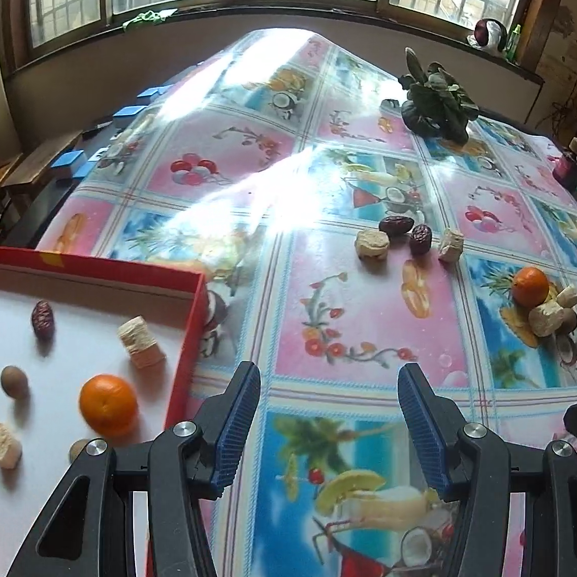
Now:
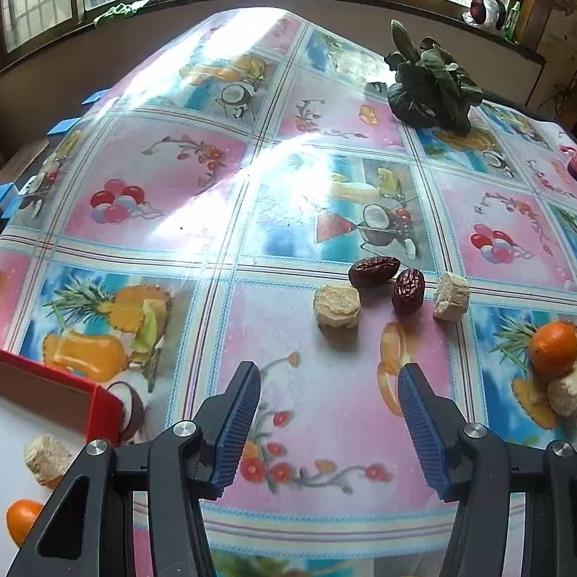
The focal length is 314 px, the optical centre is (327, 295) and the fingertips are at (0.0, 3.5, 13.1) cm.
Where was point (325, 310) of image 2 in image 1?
[365, 243]
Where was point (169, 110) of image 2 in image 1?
[232, 107]
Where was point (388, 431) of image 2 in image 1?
[411, 327]
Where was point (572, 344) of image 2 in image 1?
[543, 280]
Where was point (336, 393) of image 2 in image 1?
[374, 299]
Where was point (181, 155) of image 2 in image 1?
[245, 142]
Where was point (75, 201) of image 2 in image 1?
[156, 166]
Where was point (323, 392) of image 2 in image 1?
[364, 298]
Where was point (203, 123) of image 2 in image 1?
[259, 120]
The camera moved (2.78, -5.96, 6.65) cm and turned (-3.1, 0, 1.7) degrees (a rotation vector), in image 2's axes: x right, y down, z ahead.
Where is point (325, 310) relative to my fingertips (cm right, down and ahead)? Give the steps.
Same point in image 1: (365, 243)
Lens distortion: small
Without the rotation = (365, 243) rotated by (3.1, 0, -1.7) degrees = (364, 224)
Shift in y = 224 − 310 = -86 px
Pixels from centre = 224 − 295 = -71 px
Depth = (focal length × move down − pixels from centre × move ahead) ÷ shift = (314 × (-5.96) − (-71) × 6.65) ÷ (-86) = (-1871.44 − (-472.15)) ÷ (-86) = -1399.29 ÷ (-86) = 16.3 cm
Right of the camera = (x − centre x) × depth ÷ focal length = (325 − 327) × 16.3 ÷ 314 = -0.1 cm
Down from the camera = (y − centre y) × depth ÷ focal length = (310 − 295) × 16.3 ÷ 314 = 0.8 cm
Offset = (right, down, depth) − fingertips = (-0.1, 0.8, 16.3) − (0.0, 3.5, 13.1) = (-0.1, -2.7, 3.2) cm
Would closing now pinch that exact spot? no
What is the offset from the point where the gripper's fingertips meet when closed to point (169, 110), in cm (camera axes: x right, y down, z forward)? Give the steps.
Same point in image 1: (232, 107)
Lens distortion: too large to triangulate
Estimated depth ≈ 22.3 cm
Right of the camera ≈ -14.4 cm
Down from the camera ≈ -17.0 cm
Offset = (right, down, depth) − fingertips = (-14.4, -17.0, 22.3) − (0.0, 3.5, 13.1) = (-14.4, -20.5, 9.2) cm
Would closing now pinch that exact spot? no
